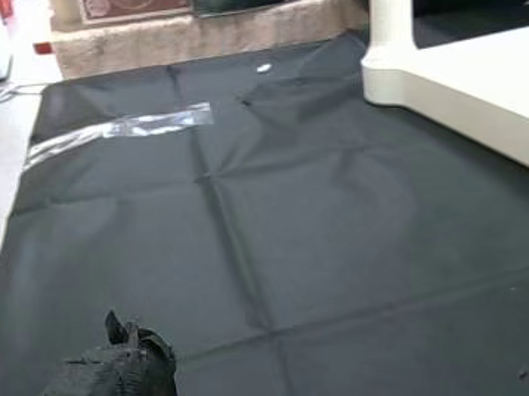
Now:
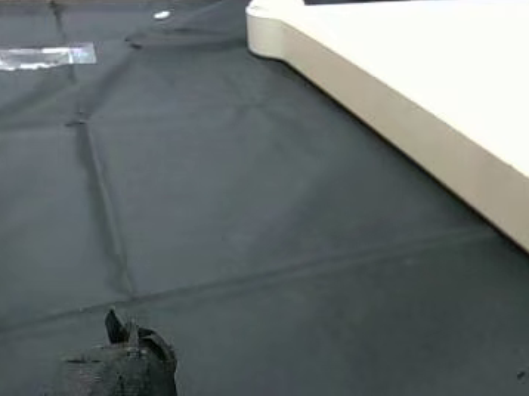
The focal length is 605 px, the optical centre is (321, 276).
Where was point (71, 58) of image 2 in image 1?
[193, 120]
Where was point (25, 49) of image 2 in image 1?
[154, 115]
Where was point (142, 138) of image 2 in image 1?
[261, 188]
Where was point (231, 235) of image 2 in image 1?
[349, 273]
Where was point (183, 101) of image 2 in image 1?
[293, 149]
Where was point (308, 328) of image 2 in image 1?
[426, 355]
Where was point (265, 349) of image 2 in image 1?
[390, 376]
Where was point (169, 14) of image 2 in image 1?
[271, 66]
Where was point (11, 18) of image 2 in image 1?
[136, 86]
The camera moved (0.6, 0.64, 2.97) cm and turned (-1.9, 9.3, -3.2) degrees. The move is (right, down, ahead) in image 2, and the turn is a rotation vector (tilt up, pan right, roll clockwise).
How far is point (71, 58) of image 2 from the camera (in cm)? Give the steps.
In image 1: (193, 120)
Lens distortion: small
Corrected for the turn = (193, 120) rotated by (1.9, -9.3, 3.2) degrees = (94, 80)
Disparity in x = 94 - 71 = 23 px
Pixels from centre = 94 - 321 = -227 px
Depth = (focal length * move right - pixels from centre * move ahead) / disparity = (605 * 0.6 - (-227) * 2.97) / 23 = (363 - (-674.19)) / 23 = 1037.19 / 23 = 45.1 cm
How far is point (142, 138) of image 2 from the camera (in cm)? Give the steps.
In image 1: (261, 188)
Lens distortion: small
Corrected for the turn = (261, 188) rotated by (1.9, -9.3, 3.2) degrees = (165, 158)
Disparity in x = 165 - 142 = 23 px
Pixels from centre = 165 - 321 = -156 px
Depth = (focal length * move right - pixels from centre * move ahead) / disparity = (605 * 0.6 - (-156) * 2.97) / 23 = (363 - (-463.32)) / 23 = 826.32 / 23 = 35.9 cm
